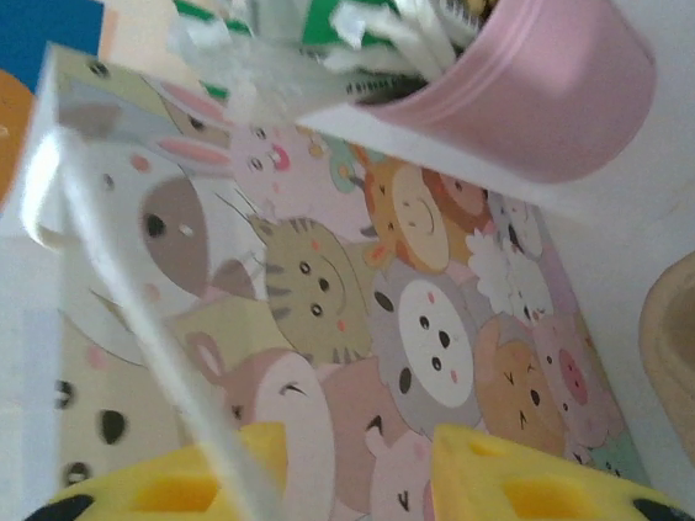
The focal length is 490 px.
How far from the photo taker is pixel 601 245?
28.0 centimetres

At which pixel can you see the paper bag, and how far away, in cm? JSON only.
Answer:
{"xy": [429, 309], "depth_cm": 19.1}

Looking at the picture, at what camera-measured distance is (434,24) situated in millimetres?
151

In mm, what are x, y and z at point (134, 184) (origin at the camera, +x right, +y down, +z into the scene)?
(-57, -21, 131)

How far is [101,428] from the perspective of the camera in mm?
102

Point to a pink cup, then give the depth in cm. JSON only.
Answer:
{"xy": [552, 88], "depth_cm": 20.8}

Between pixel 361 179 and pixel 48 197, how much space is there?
0.380ft

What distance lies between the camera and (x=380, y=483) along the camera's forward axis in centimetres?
14.2

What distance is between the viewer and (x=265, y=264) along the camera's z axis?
5.88 inches

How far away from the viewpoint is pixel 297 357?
5.60 inches

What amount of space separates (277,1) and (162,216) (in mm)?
78

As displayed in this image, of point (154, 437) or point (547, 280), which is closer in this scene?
point (154, 437)

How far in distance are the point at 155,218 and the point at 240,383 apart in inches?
1.96

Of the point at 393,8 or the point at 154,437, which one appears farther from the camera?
the point at 393,8

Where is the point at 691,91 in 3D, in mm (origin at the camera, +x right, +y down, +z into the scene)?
(182, -89, 254)

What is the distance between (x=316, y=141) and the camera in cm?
19.2

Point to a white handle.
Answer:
(158,339)

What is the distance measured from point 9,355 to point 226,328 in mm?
118

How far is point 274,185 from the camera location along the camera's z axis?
6.56 inches

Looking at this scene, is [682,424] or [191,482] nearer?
[191,482]
